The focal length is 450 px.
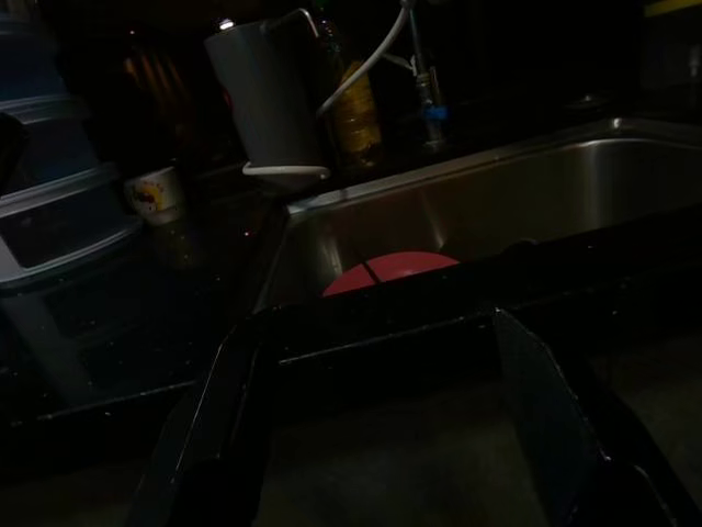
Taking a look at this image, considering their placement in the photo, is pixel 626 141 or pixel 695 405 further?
pixel 626 141

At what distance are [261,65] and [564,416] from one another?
0.622 metres

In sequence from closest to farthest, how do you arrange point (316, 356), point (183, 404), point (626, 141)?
point (183, 404), point (316, 356), point (626, 141)

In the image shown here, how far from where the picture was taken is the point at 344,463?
0.995 ft

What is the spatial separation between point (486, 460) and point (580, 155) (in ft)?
1.572

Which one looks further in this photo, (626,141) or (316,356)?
(626,141)

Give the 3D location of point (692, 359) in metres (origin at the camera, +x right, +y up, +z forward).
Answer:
(0.211, -0.066, 0.272)

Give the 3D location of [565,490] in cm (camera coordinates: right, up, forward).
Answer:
(3.6, -3.9, 7.3)

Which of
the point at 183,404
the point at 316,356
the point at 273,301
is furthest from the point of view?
the point at 273,301

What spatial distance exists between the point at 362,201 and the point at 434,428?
0.425 metres

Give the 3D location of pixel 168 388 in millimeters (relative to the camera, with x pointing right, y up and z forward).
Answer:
(-102, -76, 248)

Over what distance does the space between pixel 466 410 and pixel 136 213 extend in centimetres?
63.6

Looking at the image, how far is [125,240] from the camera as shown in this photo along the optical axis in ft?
2.169

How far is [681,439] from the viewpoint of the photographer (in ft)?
0.996

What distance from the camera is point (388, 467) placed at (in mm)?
306

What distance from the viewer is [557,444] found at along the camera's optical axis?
7.7cm

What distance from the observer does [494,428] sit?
0.294m

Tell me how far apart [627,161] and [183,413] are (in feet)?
2.143

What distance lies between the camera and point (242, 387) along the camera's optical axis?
0.077 metres

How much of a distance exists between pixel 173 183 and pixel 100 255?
16.2cm

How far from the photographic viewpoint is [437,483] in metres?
0.313

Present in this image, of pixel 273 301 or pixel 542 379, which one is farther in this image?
pixel 273 301

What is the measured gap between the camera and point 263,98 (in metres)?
0.622
